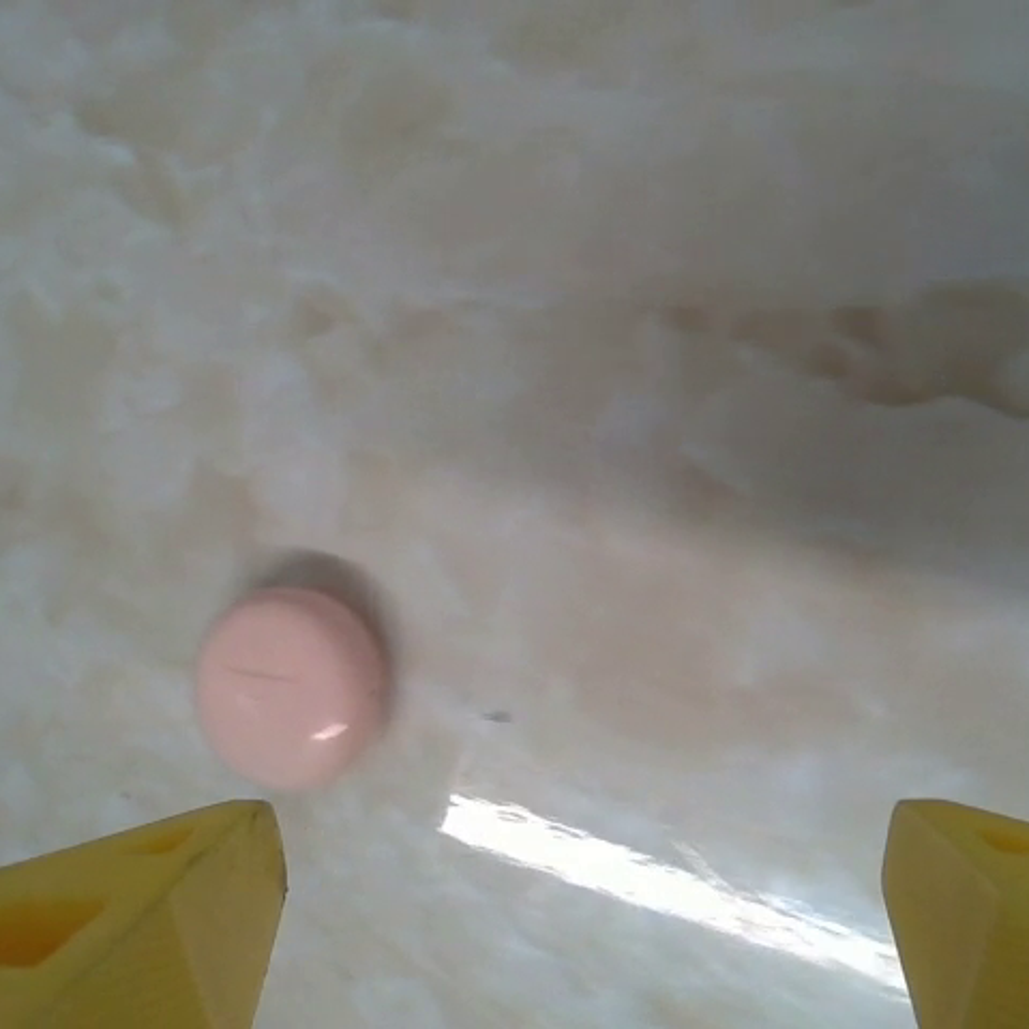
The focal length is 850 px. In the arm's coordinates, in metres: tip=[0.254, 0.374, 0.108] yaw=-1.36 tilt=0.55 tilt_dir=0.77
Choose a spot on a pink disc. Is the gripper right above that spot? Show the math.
Pink disc: at (290, 663)
Spot straight below the gripper: (718, 685)
Offset right in the picture: about -0.095 m
Offset up in the picture: about 0.004 m
Picture right, in the arm's axes = (cos(yaw), sin(yaw)) = (cos(-1.36), sin(-1.36)) = (0.209, -0.978)
Picture up, in the arm's axes = (-sin(yaw), cos(yaw)) = (0.978, 0.209)
Move = offset right * picture right + offset up * picture up = -0.095 * (0.209, -0.978) + 0.004 * (0.978, 0.209) = (-0.016, 0.094) m
New position = tip + move = (0.254, 0.374) + (-0.016, 0.094) = (0.238, 0.468) m
Distance to move = sqrt((-0.016)^2 + 0.094^2) = 0.095 m
Lined up (within 0.02 m)? 0.095 >= 0.02, so no
